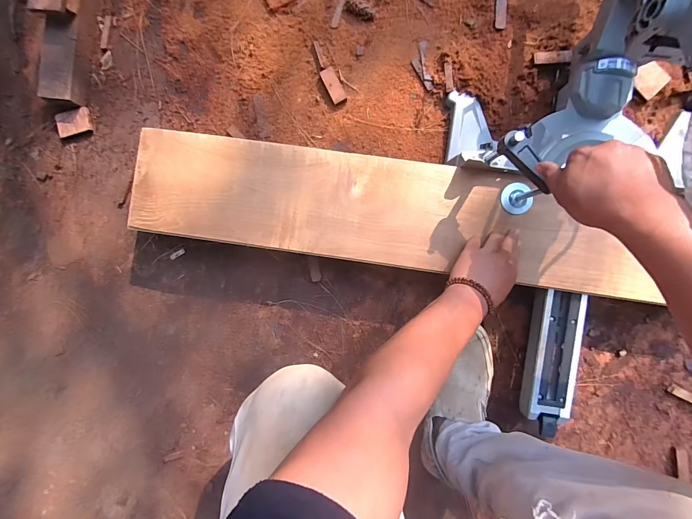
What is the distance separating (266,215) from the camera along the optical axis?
22.22 inches

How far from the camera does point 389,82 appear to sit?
0.644m

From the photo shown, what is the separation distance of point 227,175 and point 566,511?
23.70 inches

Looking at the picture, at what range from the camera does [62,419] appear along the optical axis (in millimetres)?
699

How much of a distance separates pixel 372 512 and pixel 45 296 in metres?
0.804

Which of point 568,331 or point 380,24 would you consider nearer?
point 568,331

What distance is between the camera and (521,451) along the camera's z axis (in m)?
0.400

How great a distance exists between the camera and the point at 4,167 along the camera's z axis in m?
0.731

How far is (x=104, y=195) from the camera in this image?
2.293ft

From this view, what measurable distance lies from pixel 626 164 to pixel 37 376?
1.052 m

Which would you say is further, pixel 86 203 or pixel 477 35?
pixel 86 203

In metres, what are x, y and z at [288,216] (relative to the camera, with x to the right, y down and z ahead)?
(-0.097, -0.072, 0.562)

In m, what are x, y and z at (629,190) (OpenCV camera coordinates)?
(0.260, -0.064, 0.308)

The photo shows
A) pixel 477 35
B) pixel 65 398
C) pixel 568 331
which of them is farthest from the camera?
pixel 65 398

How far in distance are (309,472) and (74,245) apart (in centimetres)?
73.0

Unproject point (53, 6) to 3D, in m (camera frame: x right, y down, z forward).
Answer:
(-0.556, -0.482, 0.638)

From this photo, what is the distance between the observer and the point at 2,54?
0.741 meters

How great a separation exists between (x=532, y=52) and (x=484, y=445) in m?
0.682

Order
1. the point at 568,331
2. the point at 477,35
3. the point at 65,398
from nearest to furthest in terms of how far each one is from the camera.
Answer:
the point at 568,331
the point at 477,35
the point at 65,398

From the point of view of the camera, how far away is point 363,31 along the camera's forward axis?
2.135 ft

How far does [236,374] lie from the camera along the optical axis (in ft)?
2.155

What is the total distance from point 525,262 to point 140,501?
0.879 meters
